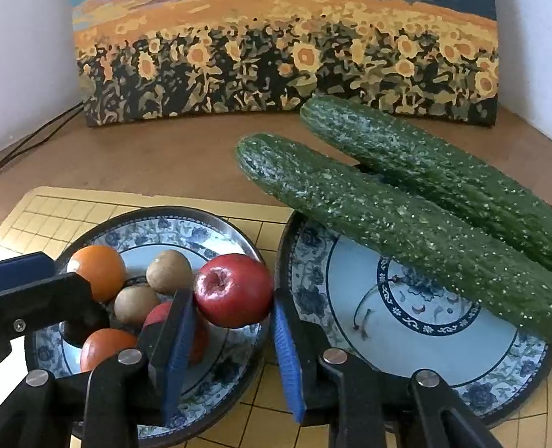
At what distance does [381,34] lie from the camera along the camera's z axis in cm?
25.0

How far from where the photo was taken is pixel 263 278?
113 millimetres

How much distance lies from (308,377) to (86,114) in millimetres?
392

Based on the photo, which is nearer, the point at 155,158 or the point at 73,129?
the point at 155,158

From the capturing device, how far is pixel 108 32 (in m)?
0.269

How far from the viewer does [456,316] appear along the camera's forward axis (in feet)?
0.462

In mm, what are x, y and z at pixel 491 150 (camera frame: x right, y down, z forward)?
(219, -70, 250)

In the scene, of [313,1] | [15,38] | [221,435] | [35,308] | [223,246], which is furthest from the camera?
[15,38]

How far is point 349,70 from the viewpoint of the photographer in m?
0.274

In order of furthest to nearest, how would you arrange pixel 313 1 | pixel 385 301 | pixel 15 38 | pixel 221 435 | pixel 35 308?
1. pixel 15 38
2. pixel 313 1
3. pixel 385 301
4. pixel 221 435
5. pixel 35 308

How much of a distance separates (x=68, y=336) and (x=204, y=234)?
0.100m

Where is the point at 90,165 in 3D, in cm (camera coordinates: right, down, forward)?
(-18.9, -6.1, 27.6)

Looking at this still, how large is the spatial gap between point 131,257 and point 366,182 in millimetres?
146

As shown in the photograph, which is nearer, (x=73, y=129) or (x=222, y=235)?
(x=222, y=235)

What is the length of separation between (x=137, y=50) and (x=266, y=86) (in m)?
0.151

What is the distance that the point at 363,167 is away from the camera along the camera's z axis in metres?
0.184

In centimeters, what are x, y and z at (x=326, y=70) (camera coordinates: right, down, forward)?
(5.3, -14.9, 27.7)

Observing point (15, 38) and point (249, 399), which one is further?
point (15, 38)

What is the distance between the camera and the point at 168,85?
11.78 inches

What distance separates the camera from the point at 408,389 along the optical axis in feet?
0.231

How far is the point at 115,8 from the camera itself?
0.836 ft

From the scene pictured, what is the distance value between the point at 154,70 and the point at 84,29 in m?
0.118
